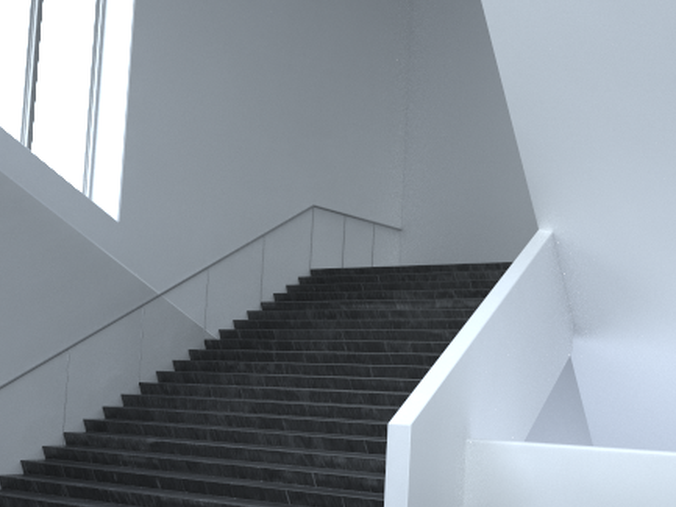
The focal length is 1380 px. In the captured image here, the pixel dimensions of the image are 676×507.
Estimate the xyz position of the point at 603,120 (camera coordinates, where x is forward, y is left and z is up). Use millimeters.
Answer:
(15445, -2997, 1505)

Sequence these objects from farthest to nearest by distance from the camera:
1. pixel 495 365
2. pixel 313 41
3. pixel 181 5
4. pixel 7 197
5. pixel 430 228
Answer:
pixel 430 228 > pixel 313 41 > pixel 181 5 > pixel 7 197 > pixel 495 365

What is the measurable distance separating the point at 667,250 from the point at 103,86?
329 inches

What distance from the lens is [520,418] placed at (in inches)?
648

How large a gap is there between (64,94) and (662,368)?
9036mm

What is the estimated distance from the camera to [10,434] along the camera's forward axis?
17.8m

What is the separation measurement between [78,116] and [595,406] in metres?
8.70

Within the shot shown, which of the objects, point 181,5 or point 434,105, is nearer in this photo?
point 181,5

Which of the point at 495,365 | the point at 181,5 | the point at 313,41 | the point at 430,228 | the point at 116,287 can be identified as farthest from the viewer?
the point at 430,228

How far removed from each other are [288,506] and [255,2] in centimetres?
1056

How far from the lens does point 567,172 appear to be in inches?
658

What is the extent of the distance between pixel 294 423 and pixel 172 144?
574 centimetres

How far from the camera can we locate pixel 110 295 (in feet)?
63.7

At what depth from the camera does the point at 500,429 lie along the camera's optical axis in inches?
612

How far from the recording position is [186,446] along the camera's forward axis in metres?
16.8

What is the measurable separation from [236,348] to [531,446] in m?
8.03

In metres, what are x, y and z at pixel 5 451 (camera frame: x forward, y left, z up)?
(17.69, 4.05, -2.44)

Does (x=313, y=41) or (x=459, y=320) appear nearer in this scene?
(x=459, y=320)

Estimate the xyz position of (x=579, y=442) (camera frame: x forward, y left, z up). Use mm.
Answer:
(23571, -4158, -3260)

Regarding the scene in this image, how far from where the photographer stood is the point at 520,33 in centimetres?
1529

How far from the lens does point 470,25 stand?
26.3 m

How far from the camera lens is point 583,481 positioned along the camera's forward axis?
517 inches

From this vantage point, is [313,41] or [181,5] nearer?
[181,5]
